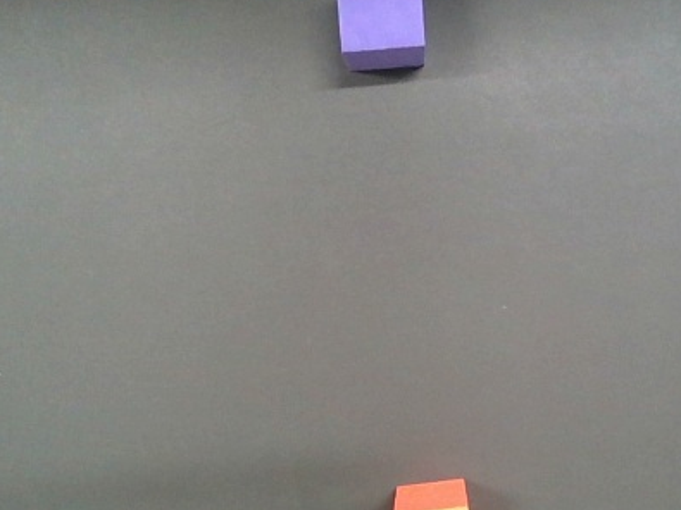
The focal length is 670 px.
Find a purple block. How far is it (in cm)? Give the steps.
Pixel: (381, 18)
Edge pixels: (338, 19), (422, 12)
Apparent size = √((422 − 338)² + (19 − 12)²) = 84 px
Real size ≈ 6.1 cm
Depth = focal length × real size ÷ apparent size = 670 × 6.1 ÷ 84 = 48.7 cm
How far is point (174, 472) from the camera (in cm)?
59.7
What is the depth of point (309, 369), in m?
0.581
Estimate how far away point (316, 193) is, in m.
0.558
